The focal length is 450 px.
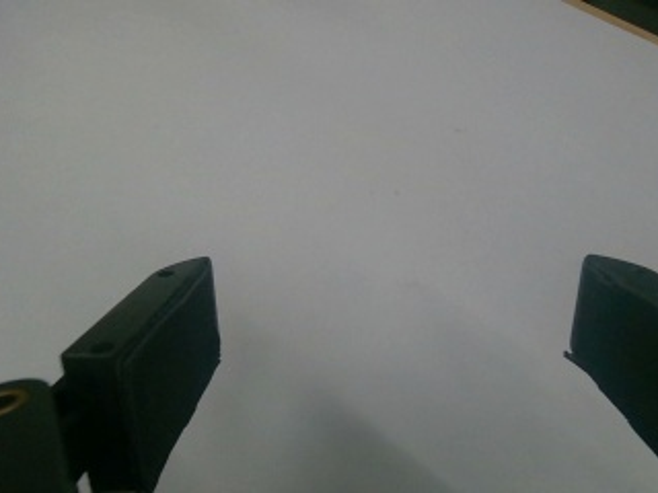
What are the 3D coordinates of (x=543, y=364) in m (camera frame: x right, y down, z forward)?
(0.076, 0.042, 0.153)

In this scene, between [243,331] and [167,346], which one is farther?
[243,331]

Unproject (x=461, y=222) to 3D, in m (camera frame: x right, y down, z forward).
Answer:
(0.058, -0.010, 0.190)

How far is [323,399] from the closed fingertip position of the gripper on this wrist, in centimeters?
5.0

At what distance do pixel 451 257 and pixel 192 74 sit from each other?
156mm

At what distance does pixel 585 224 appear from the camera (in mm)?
202

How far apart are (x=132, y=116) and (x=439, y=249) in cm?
14.5

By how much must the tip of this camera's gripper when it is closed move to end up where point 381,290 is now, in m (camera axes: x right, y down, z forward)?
(0.004, 0.010, 0.052)

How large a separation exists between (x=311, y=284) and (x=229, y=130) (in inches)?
3.48

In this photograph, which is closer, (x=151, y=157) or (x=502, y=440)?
(x=502, y=440)

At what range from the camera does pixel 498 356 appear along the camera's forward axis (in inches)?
6.03

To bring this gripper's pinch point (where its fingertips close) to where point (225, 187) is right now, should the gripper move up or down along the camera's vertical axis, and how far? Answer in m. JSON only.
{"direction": "up", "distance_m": 0.030}

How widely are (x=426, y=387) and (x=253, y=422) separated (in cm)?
5.5

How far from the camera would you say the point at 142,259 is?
0.516 ft

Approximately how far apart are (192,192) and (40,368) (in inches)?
3.12

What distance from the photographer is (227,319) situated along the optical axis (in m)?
0.148

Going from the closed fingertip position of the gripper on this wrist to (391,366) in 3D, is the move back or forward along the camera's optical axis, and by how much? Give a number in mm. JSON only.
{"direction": "forward", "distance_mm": 34}

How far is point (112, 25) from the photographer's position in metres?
0.242

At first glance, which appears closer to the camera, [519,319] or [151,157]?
[519,319]

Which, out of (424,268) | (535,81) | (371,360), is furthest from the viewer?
(535,81)

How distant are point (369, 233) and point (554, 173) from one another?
0.113 metres

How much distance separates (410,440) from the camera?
13.2 cm

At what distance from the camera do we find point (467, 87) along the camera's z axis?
0.260 meters

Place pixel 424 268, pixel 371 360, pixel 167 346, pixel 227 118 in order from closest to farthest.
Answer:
pixel 167 346
pixel 371 360
pixel 424 268
pixel 227 118

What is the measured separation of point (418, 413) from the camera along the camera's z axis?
0.137 metres

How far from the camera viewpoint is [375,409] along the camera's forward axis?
0.136 m

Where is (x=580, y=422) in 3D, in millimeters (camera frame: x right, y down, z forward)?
(83, 58, 142)
